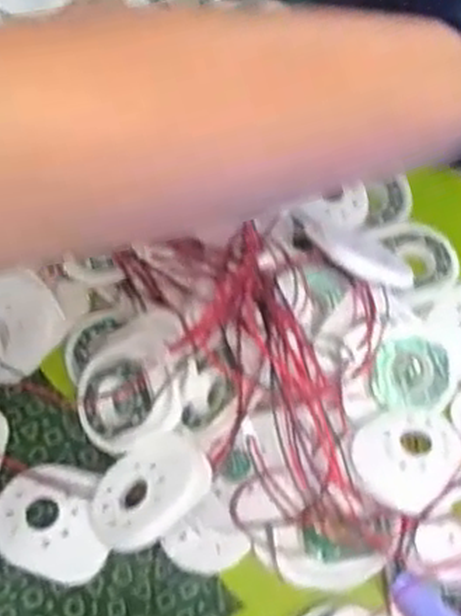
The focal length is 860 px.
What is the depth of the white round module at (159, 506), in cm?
37.6
